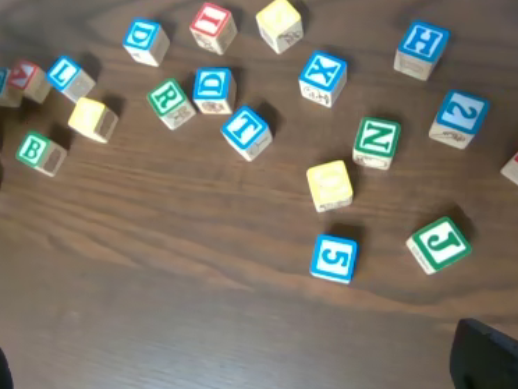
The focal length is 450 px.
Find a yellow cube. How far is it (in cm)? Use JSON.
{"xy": [326, 176], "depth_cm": 35.4}
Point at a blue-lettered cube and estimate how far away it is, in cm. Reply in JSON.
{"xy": [323, 75], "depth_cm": 37.4}
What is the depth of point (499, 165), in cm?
35.3
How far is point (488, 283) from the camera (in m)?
0.336
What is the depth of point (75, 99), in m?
0.459
